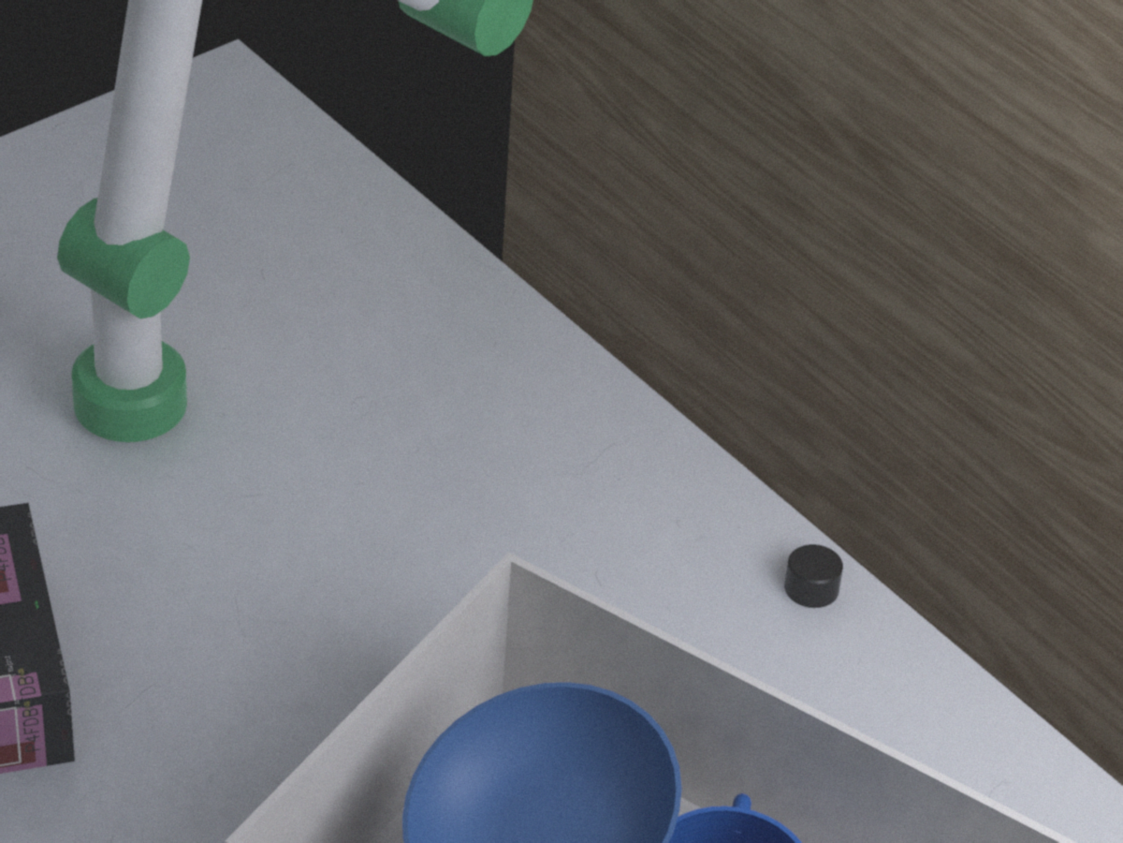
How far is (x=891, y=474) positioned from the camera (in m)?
2.420

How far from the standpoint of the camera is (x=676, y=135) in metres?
2.463

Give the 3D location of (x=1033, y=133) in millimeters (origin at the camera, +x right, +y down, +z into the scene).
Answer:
(313, -191, 2134)

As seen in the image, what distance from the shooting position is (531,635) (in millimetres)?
1841

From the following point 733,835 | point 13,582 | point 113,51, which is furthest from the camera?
point 113,51

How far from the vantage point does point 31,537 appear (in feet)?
6.199

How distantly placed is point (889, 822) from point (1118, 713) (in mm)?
605

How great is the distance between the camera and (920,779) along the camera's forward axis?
1.720 m

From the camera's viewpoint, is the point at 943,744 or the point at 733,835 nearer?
the point at 733,835

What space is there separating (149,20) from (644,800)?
1.791 feet

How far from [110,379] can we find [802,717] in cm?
53.1

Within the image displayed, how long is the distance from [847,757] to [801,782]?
44 millimetres

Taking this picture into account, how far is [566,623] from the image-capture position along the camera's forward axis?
181.7cm

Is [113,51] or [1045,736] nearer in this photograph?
[1045,736]

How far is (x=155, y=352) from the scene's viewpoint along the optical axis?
2020mm

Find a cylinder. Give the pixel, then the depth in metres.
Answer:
(813, 576), 1.954 metres

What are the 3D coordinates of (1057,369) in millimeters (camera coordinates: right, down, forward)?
(340, -36, 2215)

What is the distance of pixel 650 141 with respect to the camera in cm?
249.4
